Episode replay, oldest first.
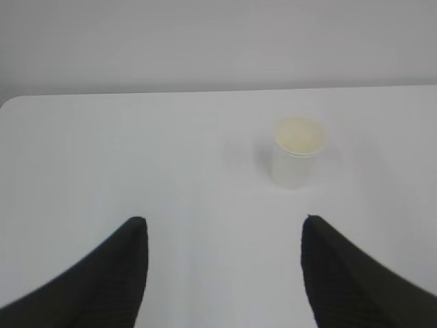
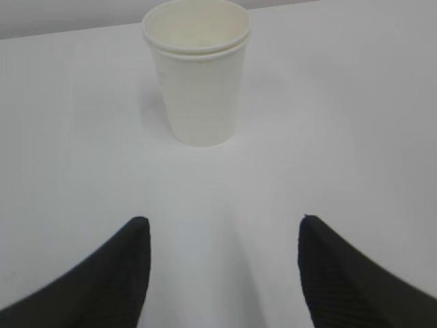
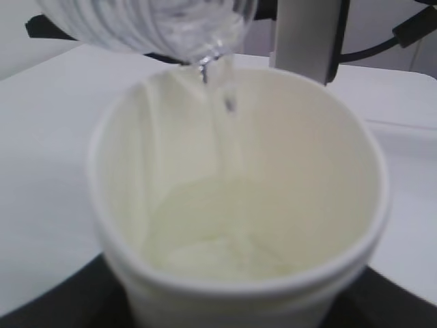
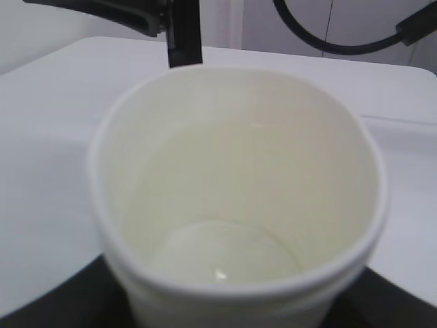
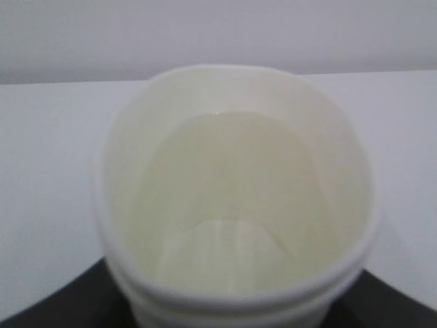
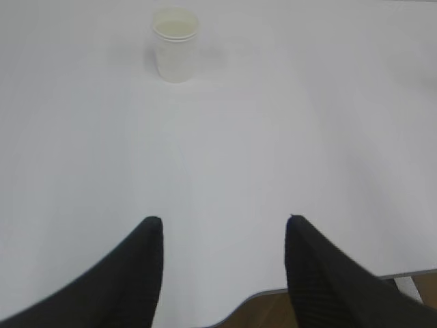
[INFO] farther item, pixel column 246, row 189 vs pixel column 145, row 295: pixel column 246, row 189
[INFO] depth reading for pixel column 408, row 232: 0.393 metres
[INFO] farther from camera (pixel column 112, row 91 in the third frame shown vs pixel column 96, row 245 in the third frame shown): pixel column 112, row 91 in the third frame shown
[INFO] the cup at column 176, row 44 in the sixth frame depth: 0.446 metres
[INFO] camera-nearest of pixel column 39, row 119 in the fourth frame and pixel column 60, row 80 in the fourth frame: pixel column 39, row 119 in the fourth frame
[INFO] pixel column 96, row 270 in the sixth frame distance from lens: 0.084 metres
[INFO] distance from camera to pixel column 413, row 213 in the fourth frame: 0.247 metres
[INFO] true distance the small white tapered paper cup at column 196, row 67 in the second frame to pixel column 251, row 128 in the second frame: 0.086 metres
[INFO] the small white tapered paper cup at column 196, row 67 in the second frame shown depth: 0.200 metres
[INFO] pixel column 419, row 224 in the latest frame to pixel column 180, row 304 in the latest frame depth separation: 0.081 metres
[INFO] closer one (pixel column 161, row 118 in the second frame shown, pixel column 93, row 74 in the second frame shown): pixel column 161, row 118 in the second frame shown
